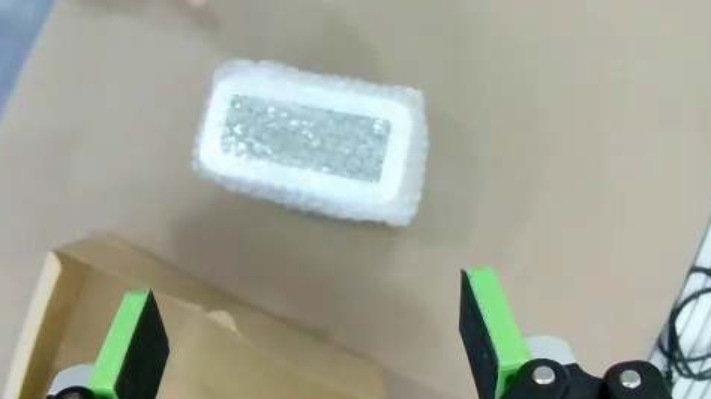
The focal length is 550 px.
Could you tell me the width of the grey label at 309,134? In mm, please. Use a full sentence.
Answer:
The true width of the grey label at 309,134 is 41 mm.
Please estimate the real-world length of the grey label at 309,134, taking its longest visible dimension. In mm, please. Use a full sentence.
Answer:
In the real world, the longest dimension of the grey label at 309,134 is about 106 mm.
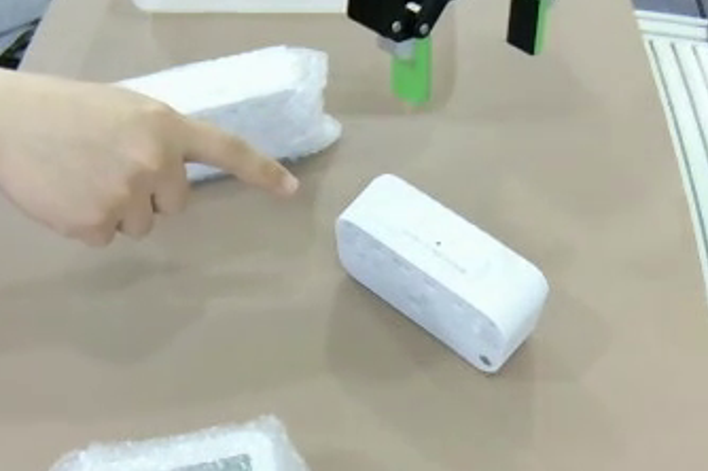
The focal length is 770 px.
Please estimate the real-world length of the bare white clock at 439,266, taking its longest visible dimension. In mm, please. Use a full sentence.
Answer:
In the real world, the longest dimension of the bare white clock at 439,266 is about 137 mm.
